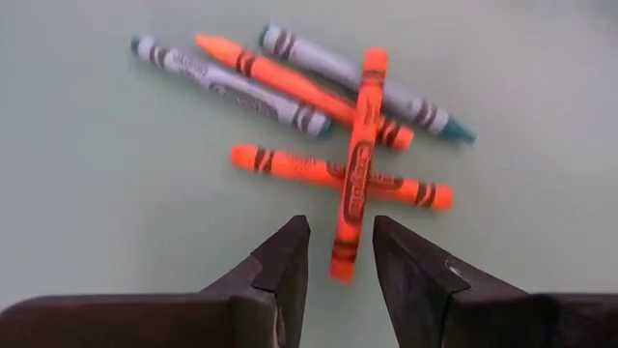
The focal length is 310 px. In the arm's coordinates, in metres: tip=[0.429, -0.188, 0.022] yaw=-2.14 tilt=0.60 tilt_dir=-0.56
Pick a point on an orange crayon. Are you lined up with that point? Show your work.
Orange crayon: pixel (352, 184)
Spot straight below the gripper: (340, 230)
Offset right in the picture ≈ 0.004 m
Offset up in the picture ≈ 0.016 m
Picture right, in the arm's axes = (cos(yaw), sin(yaw)) = (cos(-2.14), sin(-2.14)) = (-0.539, -0.842)
Picture up, in the arm's axes = (-sin(yaw), cos(yaw)) = (0.842, -0.539)
Move = offset right × picture right + offset up × picture up = 0.004 × (-0.539, -0.842) + 0.016 × (0.842, -0.539) = (0.011, -0.012) m
Goal = tip + move = (0.429, -0.188) + (0.011, -0.012) = (0.440, -0.200) m
Distance to move = √(0.011² + (-0.012)²) = 0.016 m
Lined up (within 0.02 m)? 0.016 < 0.02, so yes
